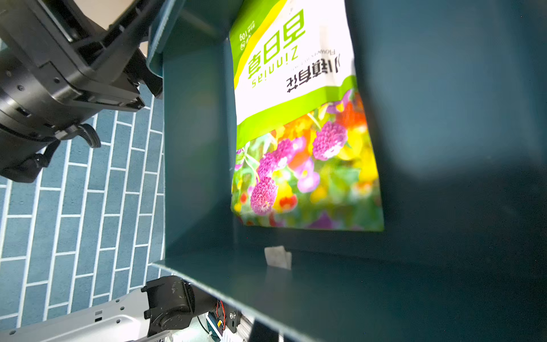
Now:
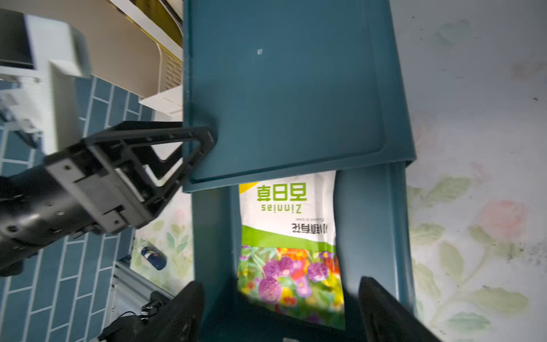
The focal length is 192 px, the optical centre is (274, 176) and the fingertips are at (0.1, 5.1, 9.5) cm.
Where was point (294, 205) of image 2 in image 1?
[288, 51]
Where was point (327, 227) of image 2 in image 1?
[340, 60]
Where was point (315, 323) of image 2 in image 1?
[327, 230]
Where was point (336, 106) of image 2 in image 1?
out of view
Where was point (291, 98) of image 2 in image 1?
out of view
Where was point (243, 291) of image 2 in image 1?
[235, 208]
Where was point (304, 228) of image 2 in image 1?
[302, 75]
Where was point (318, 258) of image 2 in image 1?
[327, 115]
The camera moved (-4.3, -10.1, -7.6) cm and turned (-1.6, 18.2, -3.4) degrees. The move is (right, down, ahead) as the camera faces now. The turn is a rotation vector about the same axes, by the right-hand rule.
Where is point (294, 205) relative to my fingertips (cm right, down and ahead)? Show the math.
Same point in image 1: (288, 51)
Lens distortion: small
Without the rotation = (288, 51) rotated by (1.6, -18.2, 3.4) degrees = (234, 40)
Shift in y = 40 - 205 = -165 px
Pixels from centre = 40 - 176 = -136 px
Depth = (focal length * move down - pixels from centre * move ahead) / shift = (192 * (-10.1) - (-136) * (-7.6)) / (-165) = (-1939.2 - 1033.6) / (-165) = -2972.8 / (-165) = 18.0 cm
Right of the camera ~ 1.8 cm
Down from the camera ~ 2.5 cm
From the fingertips = (right, down, depth) - fingertips = (1.8, 2.5, 18.0) - (0.1, 5.1, 9.5) = (1.7, -2.6, 8.5) cm
Would closing now pinch that exact spot? no
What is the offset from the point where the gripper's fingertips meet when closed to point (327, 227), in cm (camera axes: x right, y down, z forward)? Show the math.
Same point in image 1: (340, 60)
Lens distortion: small
Without the rotation = (340, 60) rotated by (1.6, -18.2, 3.4) degrees = (284, 62)
Shift in y = 62 - 227 = -165 px
Pixels from centre = 62 - 176 = -114 px
Depth = (focal length * move down - pixels from centre * move ahead) / shift = (192 * (-10.1) - (-114) * (-7.6)) / (-165) = (-1939.2 - 866.4) / (-165) = -2805.6 / (-165) = 17.0 cm
Right of the camera ~ 4.6 cm
Down from the camera ~ 4.2 cm
From the fingertips = (right, down, depth) - fingertips = (4.6, 4.2, 17.0) - (0.1, 5.1, 9.5) = (4.5, -0.9, 7.5) cm
Would closing now pinch that exact spot? no
